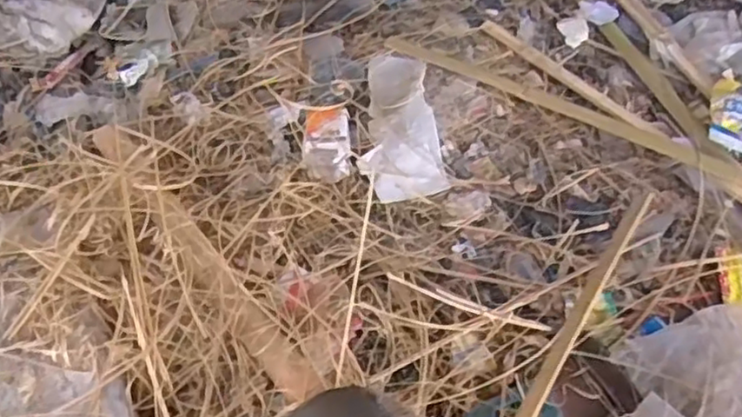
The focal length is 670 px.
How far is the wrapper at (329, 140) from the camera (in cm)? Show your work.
Edges: (327, 110), (327, 183)
Actual size ≈ 10.3 cm
Size in the image = 183 − 110 = 73 px
Depth = focal length × actual size / size in the image = 670 × 10.3 / 73 = 94.5 cm
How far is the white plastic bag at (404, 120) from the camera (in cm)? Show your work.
Edges: (381, 54), (410, 199)
Actual size ≈ 21.8 cm
Size in the image = √((410 − 381)² + (199 − 54)²) = 148 px
Depth = focal length × actual size / size in the image = 670 × 21.8 / 148 = 98.7 cm
